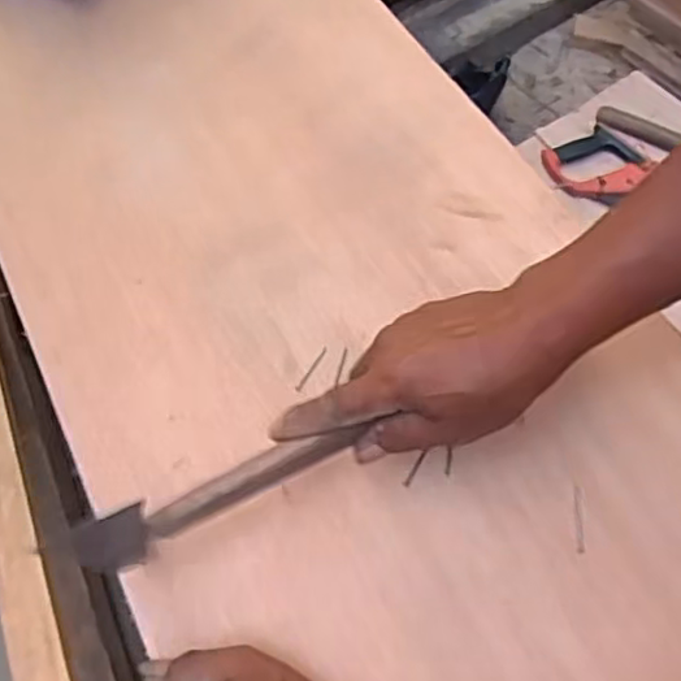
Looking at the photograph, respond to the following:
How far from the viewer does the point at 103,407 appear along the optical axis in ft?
1.864

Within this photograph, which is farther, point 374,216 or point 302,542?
point 374,216

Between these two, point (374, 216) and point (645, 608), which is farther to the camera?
point (374, 216)

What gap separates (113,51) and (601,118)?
33.85 inches

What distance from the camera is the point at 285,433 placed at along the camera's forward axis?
483mm

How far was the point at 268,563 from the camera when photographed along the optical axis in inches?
20.56

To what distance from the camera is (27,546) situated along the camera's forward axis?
94.9 cm

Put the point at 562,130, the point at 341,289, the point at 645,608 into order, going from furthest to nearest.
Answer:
the point at 562,130 → the point at 341,289 → the point at 645,608

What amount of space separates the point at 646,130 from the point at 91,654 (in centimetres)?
113.6

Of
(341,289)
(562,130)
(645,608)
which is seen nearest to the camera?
(645,608)

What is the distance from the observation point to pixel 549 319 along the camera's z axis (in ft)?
1.412

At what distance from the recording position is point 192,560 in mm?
523

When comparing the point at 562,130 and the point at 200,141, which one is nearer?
the point at 200,141

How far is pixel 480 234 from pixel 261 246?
0.167m

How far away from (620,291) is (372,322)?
0.198m

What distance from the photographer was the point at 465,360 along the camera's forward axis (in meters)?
0.442

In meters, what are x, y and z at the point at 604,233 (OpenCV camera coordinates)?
(0.143, -0.060, 0.434)

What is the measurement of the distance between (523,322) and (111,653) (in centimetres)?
89.1

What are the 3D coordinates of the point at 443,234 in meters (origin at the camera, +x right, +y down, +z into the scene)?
(0.078, -0.082, 0.599)

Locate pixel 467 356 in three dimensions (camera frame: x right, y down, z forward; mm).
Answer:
(69, 7, 442)

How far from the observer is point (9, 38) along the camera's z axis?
2.362 ft

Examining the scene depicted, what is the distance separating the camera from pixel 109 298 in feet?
1.972

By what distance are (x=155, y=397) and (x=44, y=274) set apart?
0.147 meters
